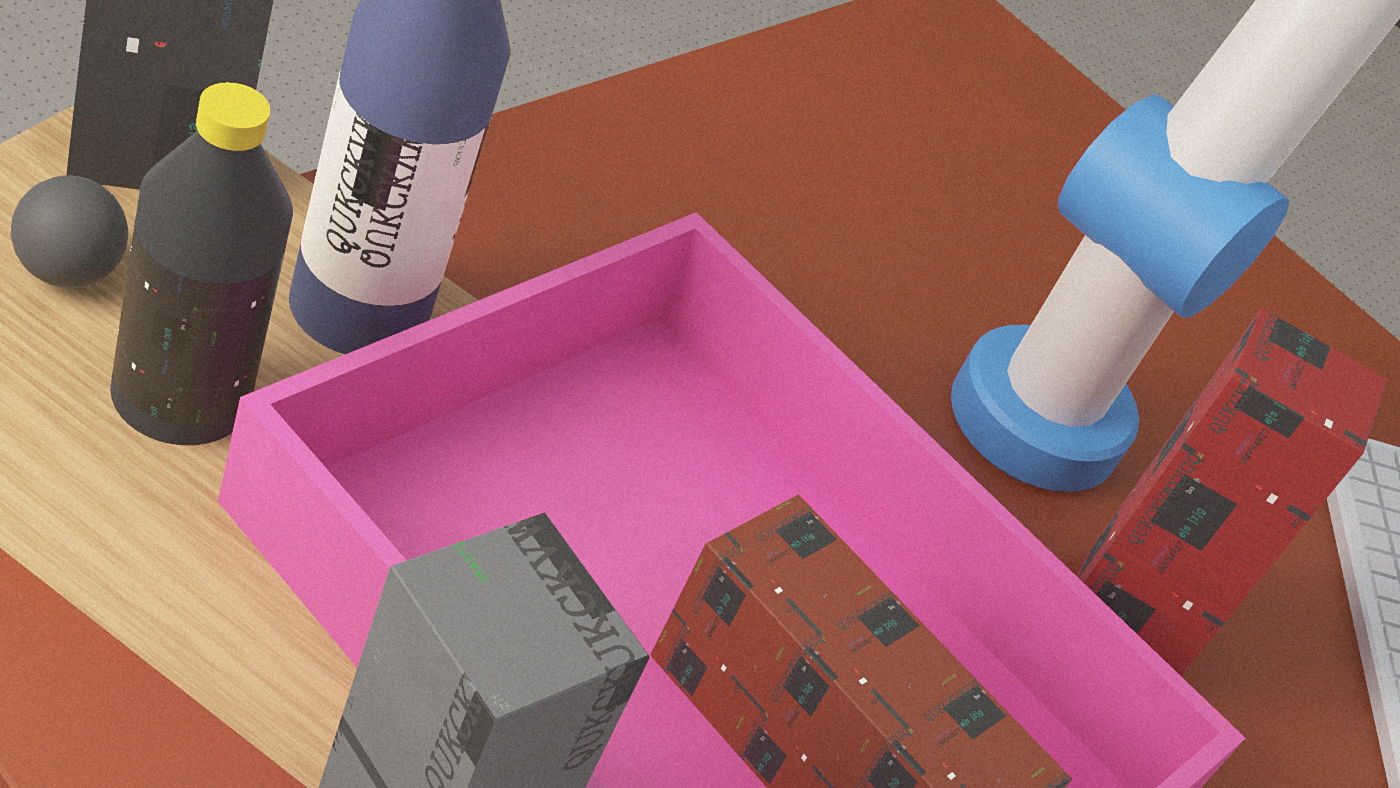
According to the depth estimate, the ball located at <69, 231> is 0.97m from the camera.
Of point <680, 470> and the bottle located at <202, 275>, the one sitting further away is point <680, 470>.
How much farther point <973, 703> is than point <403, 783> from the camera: 0.14m.
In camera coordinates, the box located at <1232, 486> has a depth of 0.97m.
